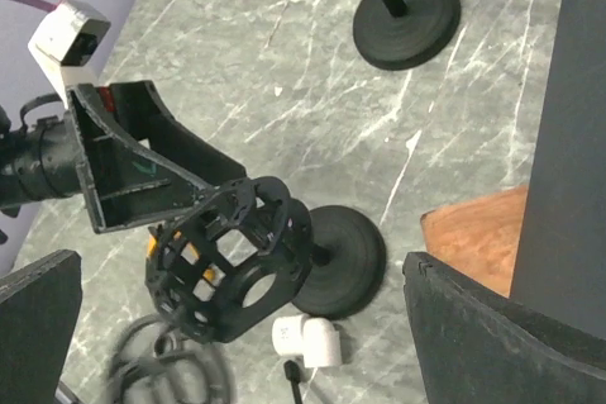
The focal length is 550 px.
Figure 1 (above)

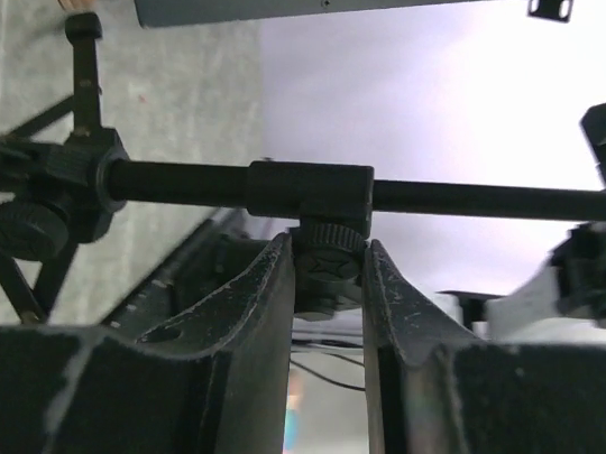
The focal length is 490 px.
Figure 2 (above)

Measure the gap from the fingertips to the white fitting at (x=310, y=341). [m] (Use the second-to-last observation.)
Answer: Roughly 0.363 m.
